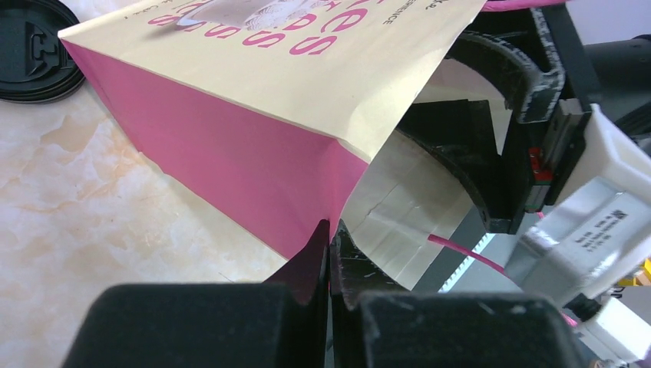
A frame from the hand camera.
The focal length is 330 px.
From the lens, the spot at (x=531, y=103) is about 4.7 inches away.
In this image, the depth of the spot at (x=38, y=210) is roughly 10.5 inches.
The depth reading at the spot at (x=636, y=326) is 5.1 inches.
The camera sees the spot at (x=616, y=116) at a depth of 5.7 inches.
